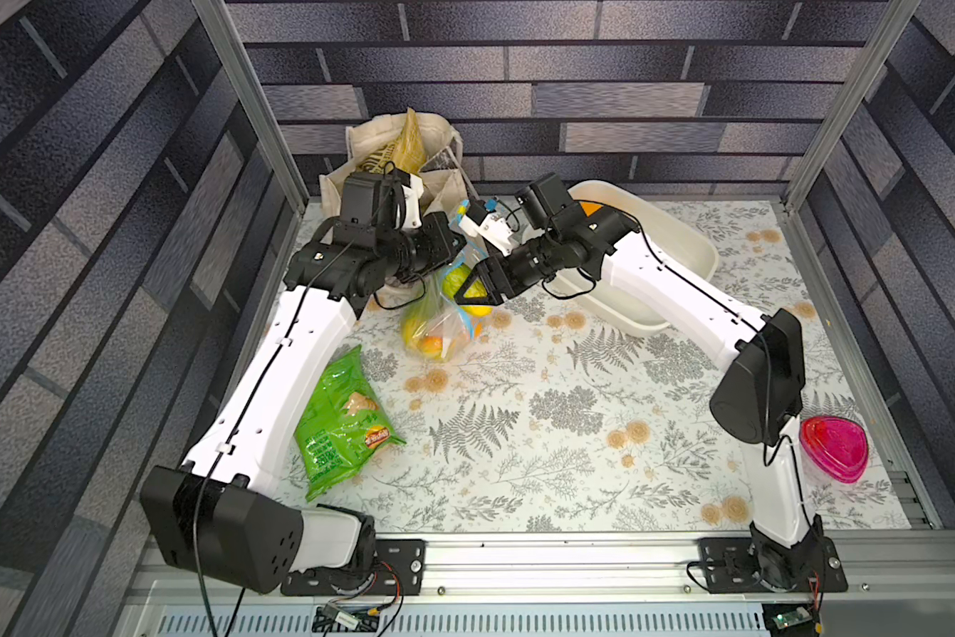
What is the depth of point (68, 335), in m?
0.63
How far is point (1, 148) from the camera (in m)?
0.54
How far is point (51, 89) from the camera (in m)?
0.60
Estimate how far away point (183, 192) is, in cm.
84.9
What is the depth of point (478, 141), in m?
1.16
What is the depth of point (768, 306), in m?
1.05
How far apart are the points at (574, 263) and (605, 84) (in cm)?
55.4
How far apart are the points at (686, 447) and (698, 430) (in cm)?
3.9
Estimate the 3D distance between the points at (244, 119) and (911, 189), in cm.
125.9
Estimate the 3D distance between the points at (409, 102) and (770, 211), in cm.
86.0
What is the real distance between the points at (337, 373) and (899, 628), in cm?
92.0
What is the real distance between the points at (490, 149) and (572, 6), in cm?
36.6
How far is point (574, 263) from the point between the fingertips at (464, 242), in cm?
20.5
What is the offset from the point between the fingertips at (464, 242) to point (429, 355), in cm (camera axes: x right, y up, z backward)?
-6.7, -18.5, -7.7
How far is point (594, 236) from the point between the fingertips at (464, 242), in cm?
23.0
